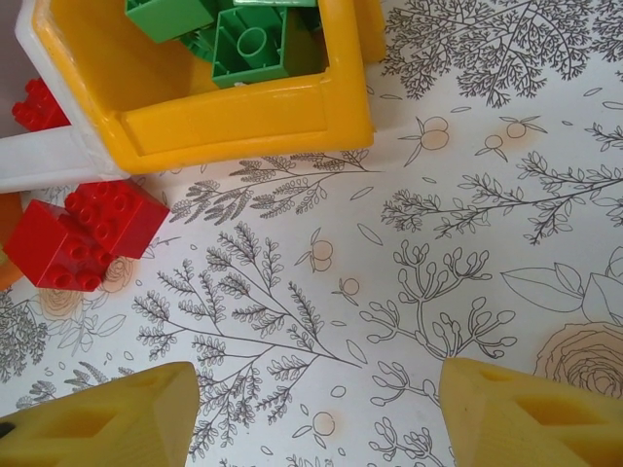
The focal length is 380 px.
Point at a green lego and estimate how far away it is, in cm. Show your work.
Pixel: (265, 44)
Edge pixels: (215, 50), (309, 34)
Apparent span = √((309 - 215)² + (50 - 34)²) = 95 px
Physical span ≈ 3.9 cm
Depth = focal length · physical span / apparent span = 380 · 3.9 / 95 = 15.6 cm
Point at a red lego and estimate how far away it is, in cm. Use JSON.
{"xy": [122, 216], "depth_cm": 18.7}
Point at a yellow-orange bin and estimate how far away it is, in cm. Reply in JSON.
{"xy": [159, 112], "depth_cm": 15.6}
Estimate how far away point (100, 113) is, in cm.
15.9
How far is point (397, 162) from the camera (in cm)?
16.1
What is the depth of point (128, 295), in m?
0.200
